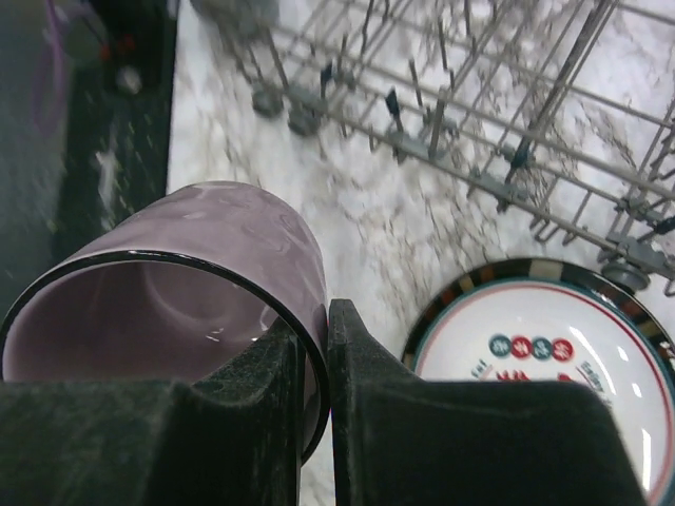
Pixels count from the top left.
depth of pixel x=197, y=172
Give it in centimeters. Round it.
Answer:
45 cm
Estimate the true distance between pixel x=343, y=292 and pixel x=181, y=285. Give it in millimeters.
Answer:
240 mm
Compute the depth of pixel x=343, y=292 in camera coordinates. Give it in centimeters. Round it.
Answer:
39 cm
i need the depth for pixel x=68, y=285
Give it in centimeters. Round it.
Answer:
12 cm
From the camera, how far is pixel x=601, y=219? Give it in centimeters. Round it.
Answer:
38 cm
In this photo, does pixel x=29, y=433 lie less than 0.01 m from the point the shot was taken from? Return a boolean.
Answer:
false
